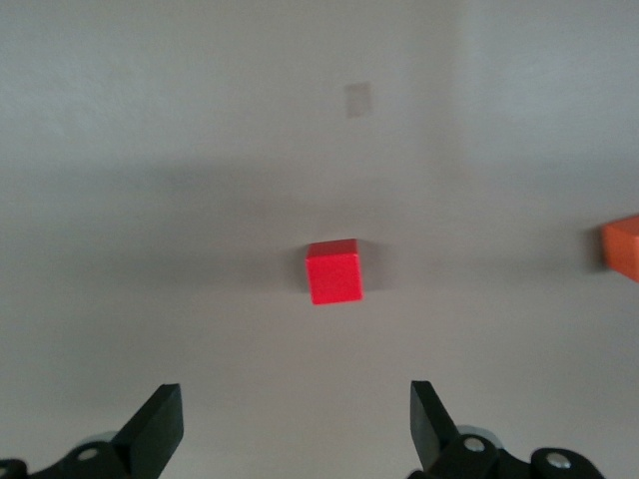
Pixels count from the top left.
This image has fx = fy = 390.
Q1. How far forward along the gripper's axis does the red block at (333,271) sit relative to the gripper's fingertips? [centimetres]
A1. It's 19.7 centimetres.

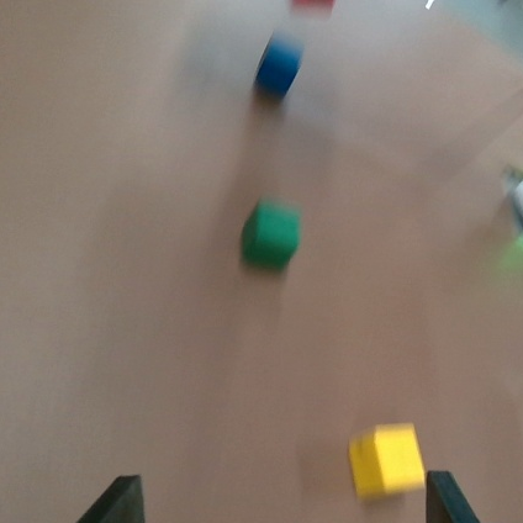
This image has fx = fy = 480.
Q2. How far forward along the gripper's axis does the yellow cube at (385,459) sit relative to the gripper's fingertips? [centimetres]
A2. It's 27.0 centimetres.

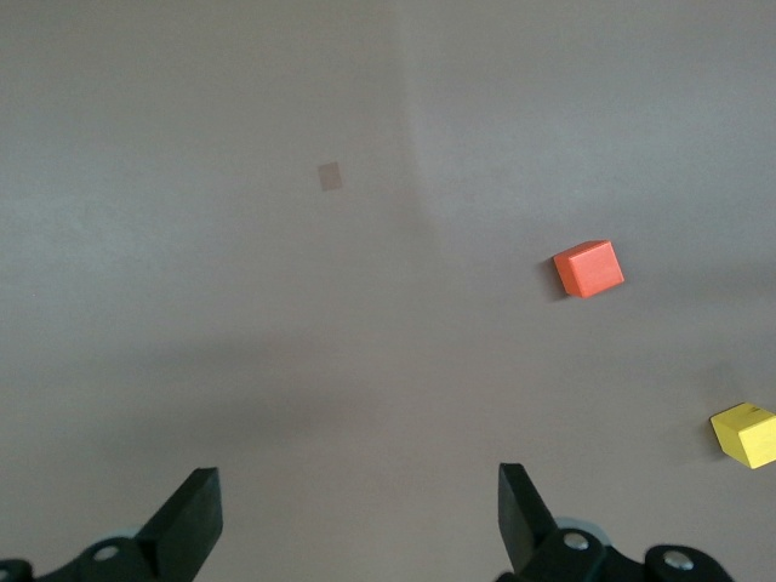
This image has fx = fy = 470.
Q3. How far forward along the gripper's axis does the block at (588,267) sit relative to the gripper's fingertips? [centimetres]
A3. It's 34.7 centimetres.

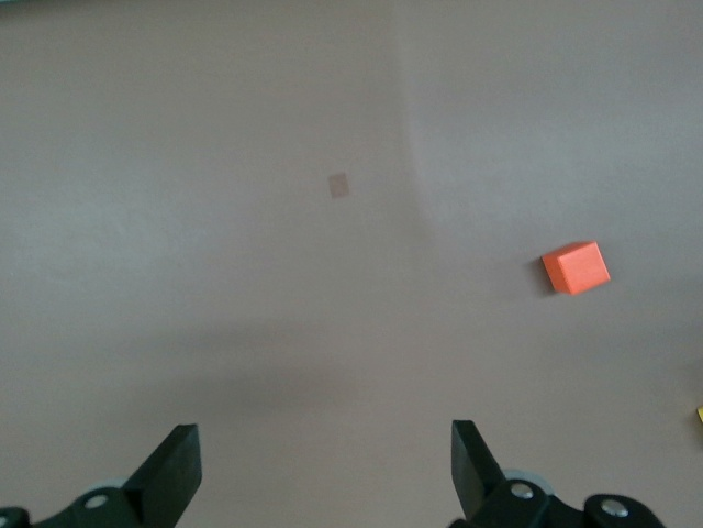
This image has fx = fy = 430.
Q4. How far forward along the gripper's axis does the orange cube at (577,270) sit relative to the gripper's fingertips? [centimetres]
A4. It's 33.5 centimetres.

